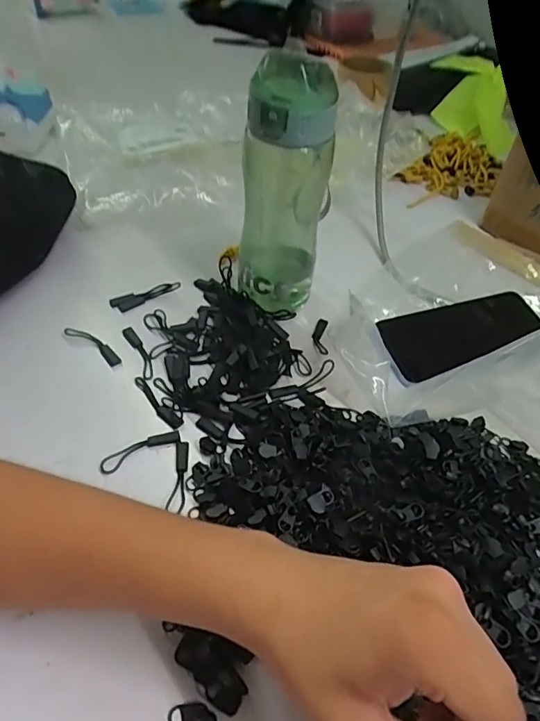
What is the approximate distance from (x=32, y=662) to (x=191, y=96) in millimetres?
691

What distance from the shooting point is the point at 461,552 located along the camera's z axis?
1.003 feet

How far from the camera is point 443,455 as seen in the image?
36.2cm

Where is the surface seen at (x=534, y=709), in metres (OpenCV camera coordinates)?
(0.136, 0.179, 0.255)

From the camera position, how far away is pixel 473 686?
171 mm

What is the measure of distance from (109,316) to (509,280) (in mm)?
402

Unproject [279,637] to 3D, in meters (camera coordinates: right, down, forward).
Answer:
(0.004, 0.111, 0.200)

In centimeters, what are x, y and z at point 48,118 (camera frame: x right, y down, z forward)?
(-30.7, -33.6, 69.1)

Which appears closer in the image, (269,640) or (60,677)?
(269,640)

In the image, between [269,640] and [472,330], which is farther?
[472,330]

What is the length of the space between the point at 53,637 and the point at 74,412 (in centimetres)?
18.0

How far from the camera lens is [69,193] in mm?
501

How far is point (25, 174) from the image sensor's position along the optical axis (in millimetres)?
510

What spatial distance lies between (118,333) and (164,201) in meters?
0.19

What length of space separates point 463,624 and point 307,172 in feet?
1.17

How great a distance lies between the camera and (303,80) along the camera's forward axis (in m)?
0.34

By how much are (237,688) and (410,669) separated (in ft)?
0.45

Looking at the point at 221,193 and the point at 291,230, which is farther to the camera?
the point at 221,193

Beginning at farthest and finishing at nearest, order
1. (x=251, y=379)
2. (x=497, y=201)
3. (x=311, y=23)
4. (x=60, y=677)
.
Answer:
(x=311, y=23) → (x=497, y=201) → (x=251, y=379) → (x=60, y=677)

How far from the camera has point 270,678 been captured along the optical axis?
27.4 cm

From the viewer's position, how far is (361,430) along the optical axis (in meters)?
0.38

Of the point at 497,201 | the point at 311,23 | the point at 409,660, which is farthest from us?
the point at 311,23

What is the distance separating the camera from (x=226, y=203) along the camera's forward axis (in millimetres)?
584
